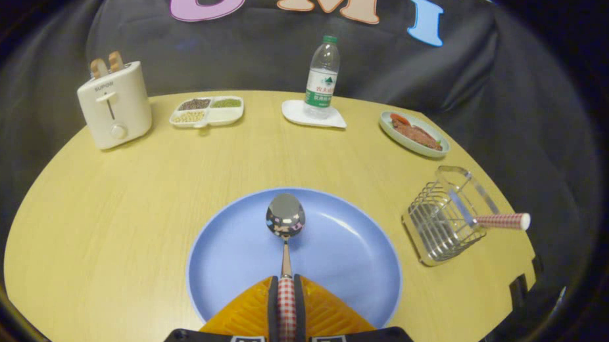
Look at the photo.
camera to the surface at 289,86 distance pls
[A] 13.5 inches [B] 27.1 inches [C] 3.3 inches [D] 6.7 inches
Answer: B
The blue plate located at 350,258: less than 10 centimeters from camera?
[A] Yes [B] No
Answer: B
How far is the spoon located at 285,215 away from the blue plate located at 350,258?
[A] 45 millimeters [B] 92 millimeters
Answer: B
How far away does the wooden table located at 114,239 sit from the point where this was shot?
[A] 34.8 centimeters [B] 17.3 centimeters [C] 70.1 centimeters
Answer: B
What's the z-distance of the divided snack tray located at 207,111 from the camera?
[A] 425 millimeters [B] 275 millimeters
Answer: A
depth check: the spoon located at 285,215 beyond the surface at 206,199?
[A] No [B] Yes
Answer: A
